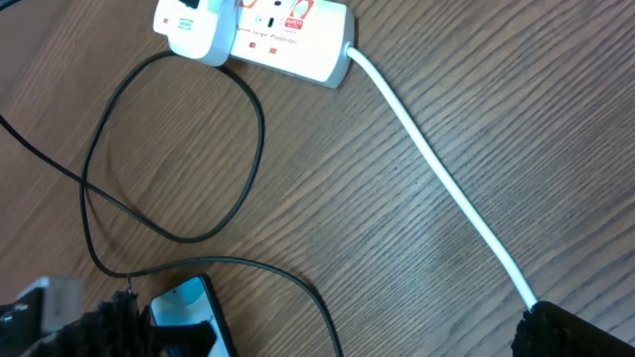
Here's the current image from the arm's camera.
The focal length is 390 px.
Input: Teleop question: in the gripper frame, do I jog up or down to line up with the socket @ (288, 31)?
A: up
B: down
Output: A
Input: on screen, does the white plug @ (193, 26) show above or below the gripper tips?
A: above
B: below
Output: A
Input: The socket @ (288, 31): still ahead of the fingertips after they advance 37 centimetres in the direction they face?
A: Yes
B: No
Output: B
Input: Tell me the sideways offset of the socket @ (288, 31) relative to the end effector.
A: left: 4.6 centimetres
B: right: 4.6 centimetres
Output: A
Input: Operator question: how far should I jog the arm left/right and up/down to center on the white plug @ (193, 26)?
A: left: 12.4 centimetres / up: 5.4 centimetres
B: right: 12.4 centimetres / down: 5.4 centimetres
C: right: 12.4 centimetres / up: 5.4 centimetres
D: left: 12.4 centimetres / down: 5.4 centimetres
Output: A
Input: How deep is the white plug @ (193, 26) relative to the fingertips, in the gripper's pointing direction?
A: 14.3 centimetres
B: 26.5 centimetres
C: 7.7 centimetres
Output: B
